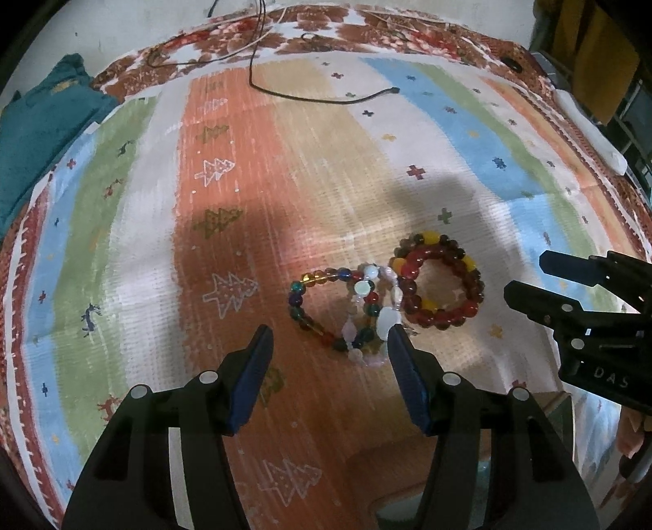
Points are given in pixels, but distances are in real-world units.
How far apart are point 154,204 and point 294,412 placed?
0.219 metres

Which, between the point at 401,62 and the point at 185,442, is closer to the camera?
the point at 185,442

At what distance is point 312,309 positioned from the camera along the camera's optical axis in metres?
0.171

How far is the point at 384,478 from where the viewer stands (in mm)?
122

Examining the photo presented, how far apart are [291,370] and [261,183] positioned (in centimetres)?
15.9

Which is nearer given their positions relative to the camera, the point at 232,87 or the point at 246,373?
the point at 246,373

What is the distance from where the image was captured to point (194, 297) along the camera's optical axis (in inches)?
6.42

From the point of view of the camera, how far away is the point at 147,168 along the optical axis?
21.2 centimetres

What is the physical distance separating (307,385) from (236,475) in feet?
0.270

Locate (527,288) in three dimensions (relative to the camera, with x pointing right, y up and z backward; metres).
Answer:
(0.113, -0.011, -0.111)

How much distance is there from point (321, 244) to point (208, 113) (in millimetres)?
245

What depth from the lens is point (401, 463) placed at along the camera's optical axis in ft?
0.416

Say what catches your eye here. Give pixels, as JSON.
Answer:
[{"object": "plain pale wall", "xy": [122, 24]}, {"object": "crumpled teal fabric", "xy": [41, 122]}, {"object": "brown-and-white floral bedsheet", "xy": [390, 30]}]

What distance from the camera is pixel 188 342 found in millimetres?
149

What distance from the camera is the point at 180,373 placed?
139 millimetres

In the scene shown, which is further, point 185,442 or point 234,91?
point 234,91

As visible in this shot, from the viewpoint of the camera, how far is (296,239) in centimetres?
19.0

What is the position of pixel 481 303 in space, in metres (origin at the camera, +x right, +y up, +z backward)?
(0.125, -0.028, -0.180)
